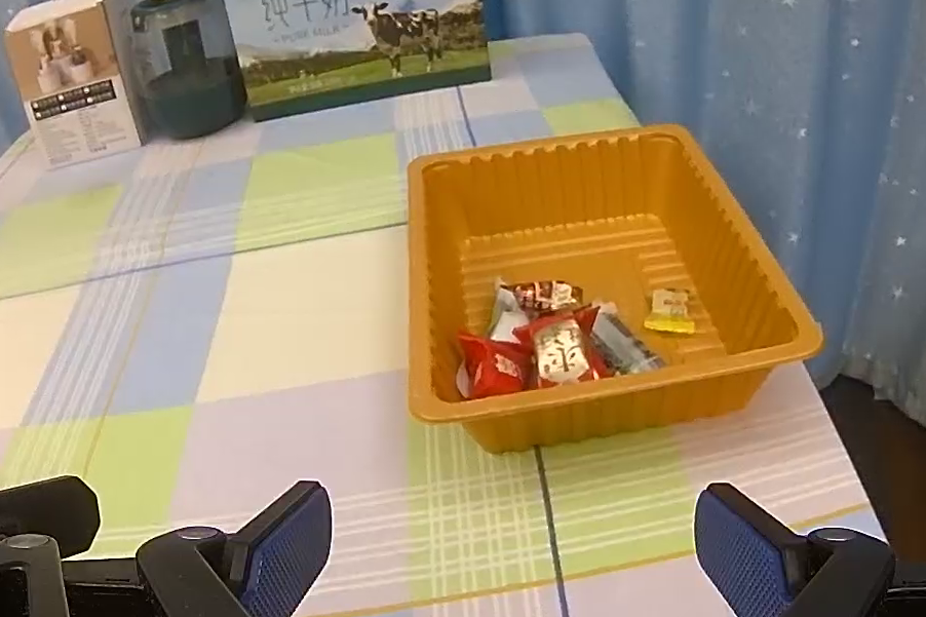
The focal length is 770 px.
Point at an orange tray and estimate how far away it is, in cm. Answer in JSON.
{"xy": [620, 216], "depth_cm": 60.3}
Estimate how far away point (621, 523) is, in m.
0.389
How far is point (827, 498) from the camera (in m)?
0.384
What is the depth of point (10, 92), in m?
1.232
